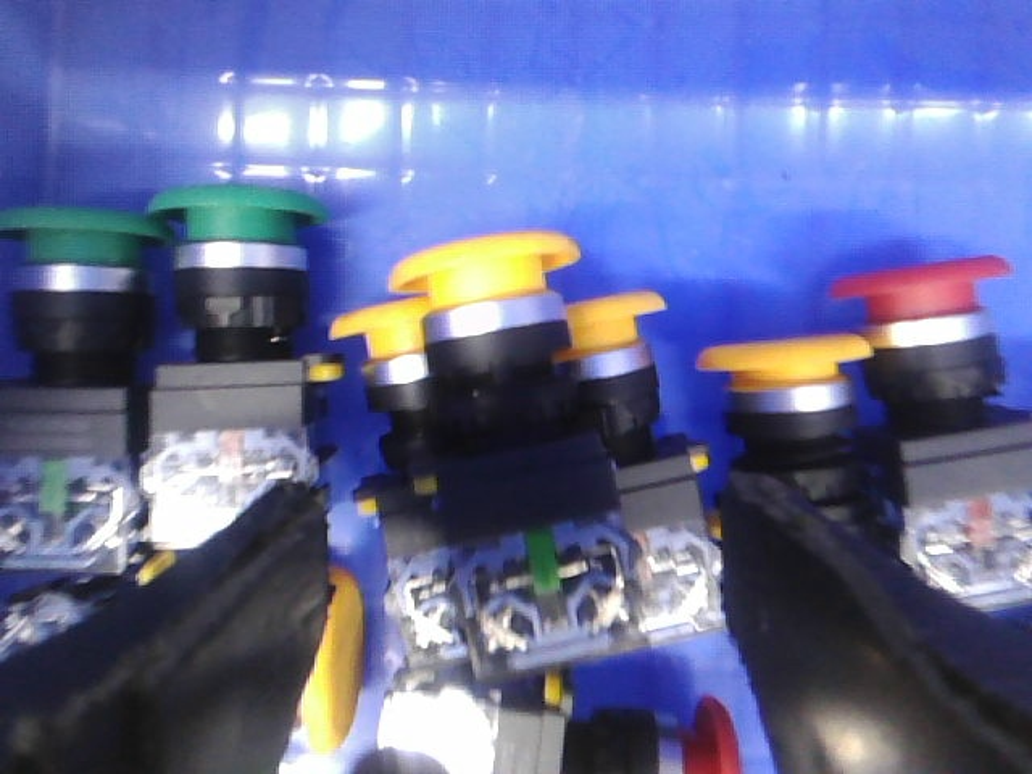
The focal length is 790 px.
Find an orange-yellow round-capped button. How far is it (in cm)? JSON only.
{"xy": [500, 265], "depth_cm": 14.9}
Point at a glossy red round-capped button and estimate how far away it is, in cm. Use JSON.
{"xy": [937, 289], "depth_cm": 17.5}
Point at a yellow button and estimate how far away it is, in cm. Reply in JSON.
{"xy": [392, 326], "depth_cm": 17.3}
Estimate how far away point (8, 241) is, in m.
0.18
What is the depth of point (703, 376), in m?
0.20
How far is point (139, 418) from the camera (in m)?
0.17
